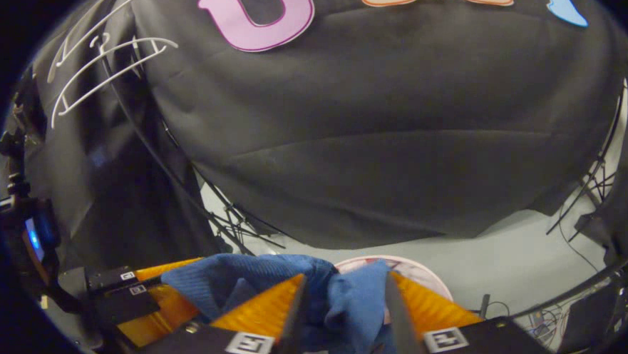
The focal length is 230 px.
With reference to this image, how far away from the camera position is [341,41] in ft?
1.294

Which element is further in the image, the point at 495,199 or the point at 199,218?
the point at 199,218

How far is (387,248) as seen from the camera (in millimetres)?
1171

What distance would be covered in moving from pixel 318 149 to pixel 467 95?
0.399m

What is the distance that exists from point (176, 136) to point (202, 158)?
0.125 metres

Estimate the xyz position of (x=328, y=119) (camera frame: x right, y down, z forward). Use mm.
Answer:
(32, -156, 531)

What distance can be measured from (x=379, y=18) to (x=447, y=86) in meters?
0.217

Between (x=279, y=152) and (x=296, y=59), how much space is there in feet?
0.949

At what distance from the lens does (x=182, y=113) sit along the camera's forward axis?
1.922 ft

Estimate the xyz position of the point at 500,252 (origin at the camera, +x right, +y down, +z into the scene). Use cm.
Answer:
(100.5, 46.6, 88.0)

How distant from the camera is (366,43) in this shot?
0.384 m

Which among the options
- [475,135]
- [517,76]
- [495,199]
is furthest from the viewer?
[495,199]

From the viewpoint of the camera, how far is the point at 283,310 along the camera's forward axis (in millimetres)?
98

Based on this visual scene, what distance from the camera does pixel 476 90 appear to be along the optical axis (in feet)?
1.217

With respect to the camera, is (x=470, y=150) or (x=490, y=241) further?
(x=490, y=241)

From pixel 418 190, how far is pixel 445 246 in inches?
27.49

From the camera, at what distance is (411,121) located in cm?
47.5

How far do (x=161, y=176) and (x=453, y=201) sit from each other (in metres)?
0.972

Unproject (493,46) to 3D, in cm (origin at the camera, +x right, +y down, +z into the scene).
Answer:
(35.4, -31.7, 28.5)

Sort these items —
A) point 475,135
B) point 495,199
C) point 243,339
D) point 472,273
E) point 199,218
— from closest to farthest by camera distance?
point 243,339, point 475,135, point 495,199, point 199,218, point 472,273

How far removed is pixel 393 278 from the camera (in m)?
0.125

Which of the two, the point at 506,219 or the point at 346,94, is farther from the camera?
the point at 506,219

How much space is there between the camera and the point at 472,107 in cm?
40.1
